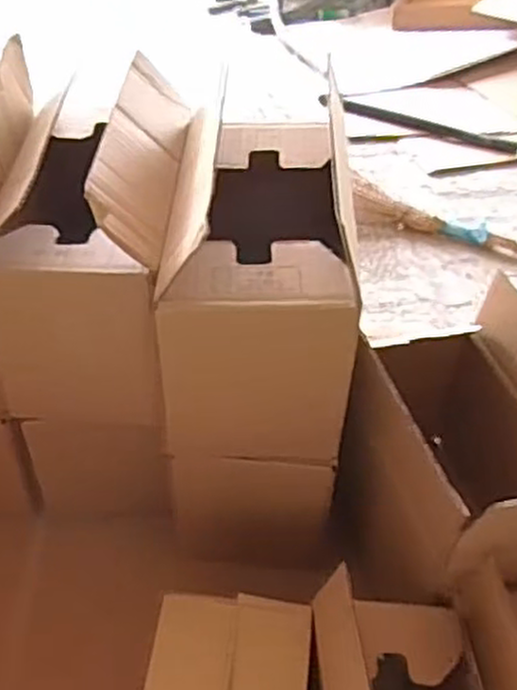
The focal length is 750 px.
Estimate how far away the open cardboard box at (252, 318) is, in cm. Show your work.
Edges: (260, 123), (258, 460)
Real size ≈ 26.1 cm
Size in pixels = √((260 - 258)² + (460 - 123)²) = 337 px
Depth = focal length × real size / size in pixels = 750 × 26.1 / 337 = 58.1 cm
